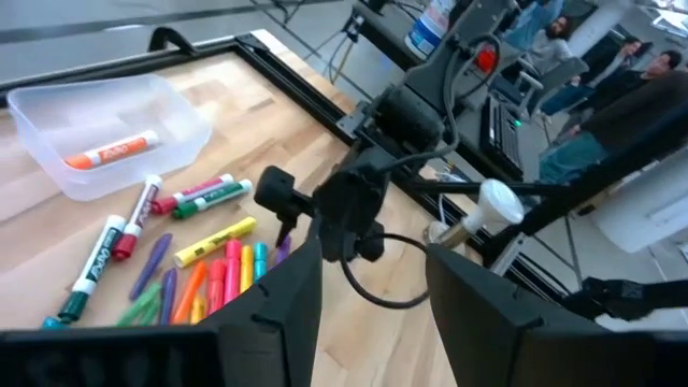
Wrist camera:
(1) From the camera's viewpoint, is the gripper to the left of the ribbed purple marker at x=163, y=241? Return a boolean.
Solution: false
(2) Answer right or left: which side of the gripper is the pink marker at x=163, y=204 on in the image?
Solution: left
